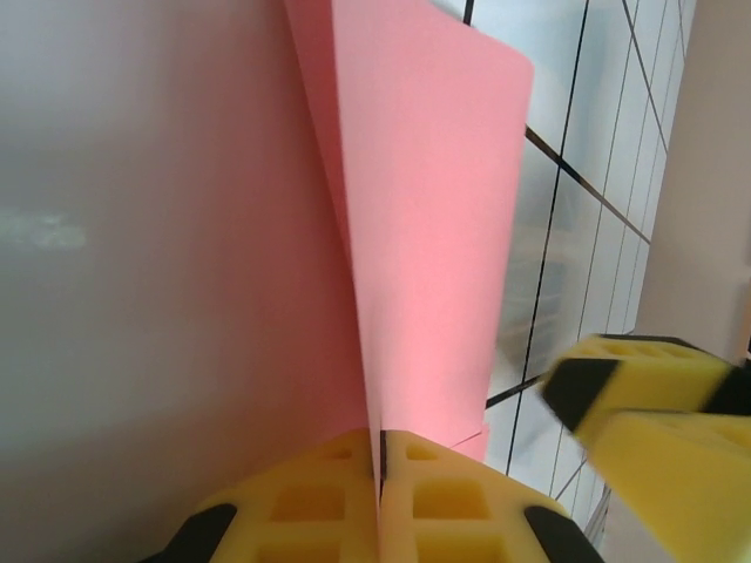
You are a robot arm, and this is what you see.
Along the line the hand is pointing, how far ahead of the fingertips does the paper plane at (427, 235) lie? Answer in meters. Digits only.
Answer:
0.041
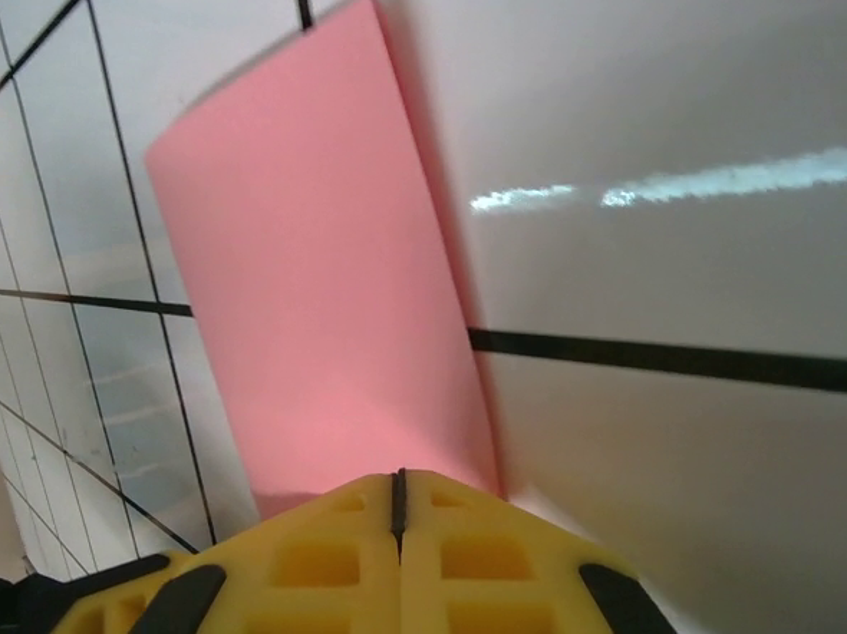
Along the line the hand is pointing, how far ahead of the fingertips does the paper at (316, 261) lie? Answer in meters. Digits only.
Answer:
0.043
